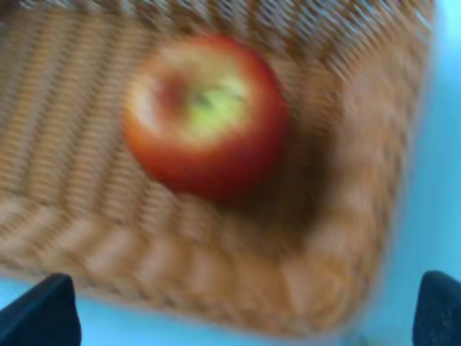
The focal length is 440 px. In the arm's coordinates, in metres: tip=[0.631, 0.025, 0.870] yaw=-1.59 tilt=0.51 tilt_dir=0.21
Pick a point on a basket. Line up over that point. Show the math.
Basket: pixel (282, 261)
Spot straight below the gripper: (257, 249)
Error right in the image ≈ 0.015 m
Error up in the image ≈ -0.007 m
Image right, in the arm's axes = (cos(yaw), sin(yaw)) = (cos(-1.59), sin(-1.59)) = (-0.019, -1.000)
Image up, in the arm's axes = (-sin(yaw), cos(yaw)) = (1.000, -0.019)
Move = error right × image right + error up × image up = 0.015 × (-0.019, -1.000) + (-0.007) × (1.000, -0.019) = (-0.007, -0.015) m
New position = tip + move = (0.631, 0.025) + (-0.007, -0.015) = (0.624, 0.010) m
Distance to move = √((-0.007)² + (-0.015)²) = 0.017 m
Lined up before the move (within 0.02 m)? 0.017 < 0.02, so yes
